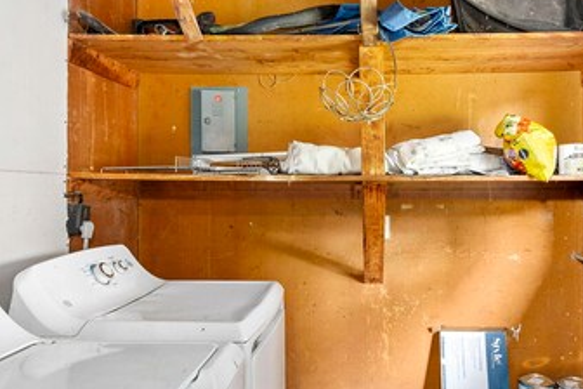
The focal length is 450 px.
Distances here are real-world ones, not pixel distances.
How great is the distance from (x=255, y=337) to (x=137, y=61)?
1323 millimetres

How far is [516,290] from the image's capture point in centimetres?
191

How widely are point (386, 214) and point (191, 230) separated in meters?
0.89

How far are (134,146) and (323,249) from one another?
0.98m

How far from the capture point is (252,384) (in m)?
1.14

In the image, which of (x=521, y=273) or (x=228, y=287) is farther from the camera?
(x=521, y=273)

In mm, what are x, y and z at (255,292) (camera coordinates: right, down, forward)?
(-100, 312, 1459)

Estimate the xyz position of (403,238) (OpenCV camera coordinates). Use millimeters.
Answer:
(519, 203, 1998)

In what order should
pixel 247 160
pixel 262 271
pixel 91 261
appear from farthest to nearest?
pixel 262 271 > pixel 247 160 > pixel 91 261

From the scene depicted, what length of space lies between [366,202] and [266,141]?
2.03 feet

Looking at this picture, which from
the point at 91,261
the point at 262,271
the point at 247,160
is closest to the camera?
the point at 91,261

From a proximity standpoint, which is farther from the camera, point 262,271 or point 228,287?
point 262,271

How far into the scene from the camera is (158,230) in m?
2.19

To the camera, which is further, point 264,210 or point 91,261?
point 264,210

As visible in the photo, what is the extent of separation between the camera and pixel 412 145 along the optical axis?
1.64 meters

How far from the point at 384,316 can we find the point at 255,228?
2.33ft

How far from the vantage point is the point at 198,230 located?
216cm

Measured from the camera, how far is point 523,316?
74.7 inches

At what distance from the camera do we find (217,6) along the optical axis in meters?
2.15

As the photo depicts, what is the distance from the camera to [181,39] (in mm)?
1693

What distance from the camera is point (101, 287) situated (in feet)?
4.71

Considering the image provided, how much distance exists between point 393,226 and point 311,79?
0.76 m

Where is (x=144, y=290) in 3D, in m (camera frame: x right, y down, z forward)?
(-0.46, 0.32, 1.57)
